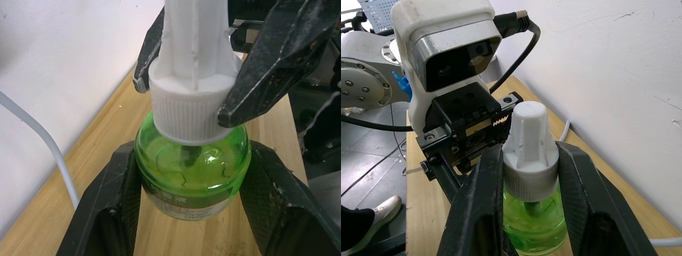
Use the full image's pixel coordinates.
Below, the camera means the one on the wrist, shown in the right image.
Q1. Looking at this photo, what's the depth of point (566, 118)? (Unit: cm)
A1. Maybe 42.6 cm.

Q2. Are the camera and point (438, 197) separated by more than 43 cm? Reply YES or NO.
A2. NO

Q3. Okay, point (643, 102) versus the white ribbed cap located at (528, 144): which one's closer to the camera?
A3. Pretty sure it's the white ribbed cap located at (528, 144).

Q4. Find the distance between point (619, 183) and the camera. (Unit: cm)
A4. 29.3 cm.

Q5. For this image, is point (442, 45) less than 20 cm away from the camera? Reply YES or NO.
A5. YES

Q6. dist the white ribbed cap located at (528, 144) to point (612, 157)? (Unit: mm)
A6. About 286 mm, straight-line.

